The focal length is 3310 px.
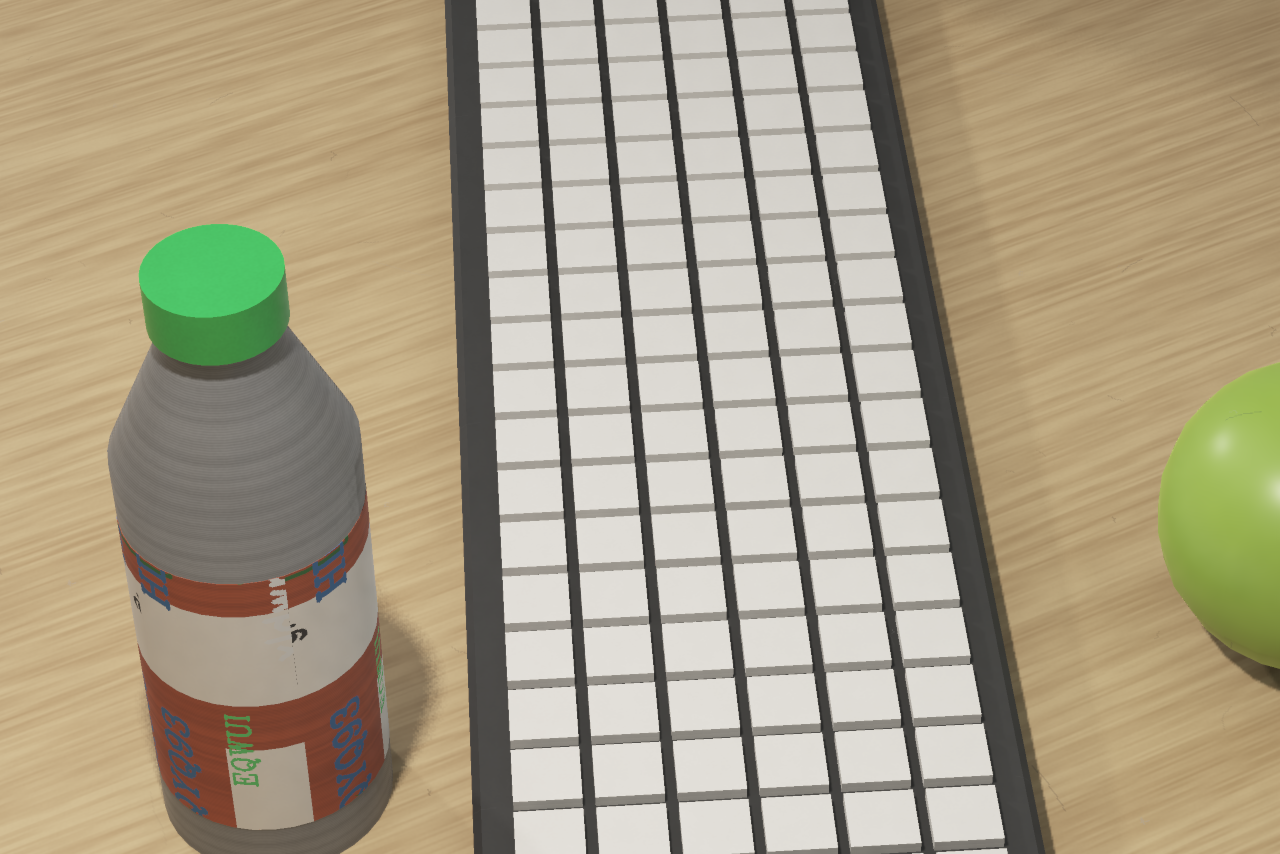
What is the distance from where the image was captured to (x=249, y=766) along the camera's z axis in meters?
0.744

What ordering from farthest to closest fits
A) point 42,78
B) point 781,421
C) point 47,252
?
point 42,78, point 47,252, point 781,421

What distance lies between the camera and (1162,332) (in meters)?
0.904

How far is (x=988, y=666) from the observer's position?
794 mm

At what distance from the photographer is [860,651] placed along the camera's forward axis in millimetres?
794

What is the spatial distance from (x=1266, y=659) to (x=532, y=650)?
17.5 centimetres

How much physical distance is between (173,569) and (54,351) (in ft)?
0.703

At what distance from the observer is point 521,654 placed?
79.5 centimetres

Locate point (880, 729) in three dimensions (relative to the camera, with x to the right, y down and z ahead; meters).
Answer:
(0.056, 0.071, 0.776)

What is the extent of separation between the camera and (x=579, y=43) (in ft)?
3.204

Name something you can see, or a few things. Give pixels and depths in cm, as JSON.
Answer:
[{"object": "bottle", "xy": [249, 560], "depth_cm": 70.0}]

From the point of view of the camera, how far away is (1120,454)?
2.850ft

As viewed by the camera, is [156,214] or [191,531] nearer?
[191,531]

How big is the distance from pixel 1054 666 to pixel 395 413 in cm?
19.2

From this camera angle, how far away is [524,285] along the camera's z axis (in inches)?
35.27

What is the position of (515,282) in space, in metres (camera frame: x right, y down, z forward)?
(-0.034, -0.039, 0.897)
